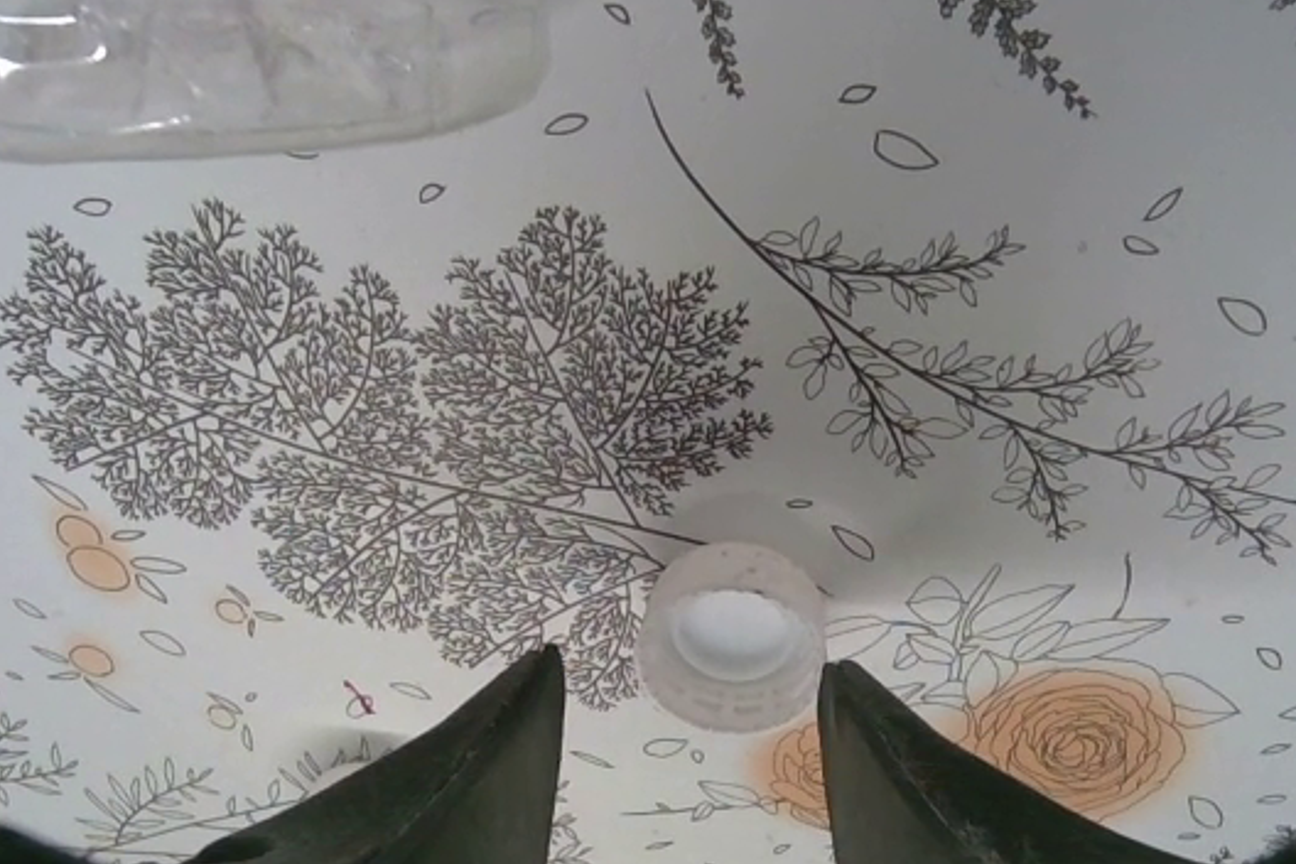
Can you estimate how wide the white bottle cap at (732,636) actually is?
3.1 centimetres
Checking: how far is the white bottle cap at (732,636) from my camera right now?
15.8 centimetres
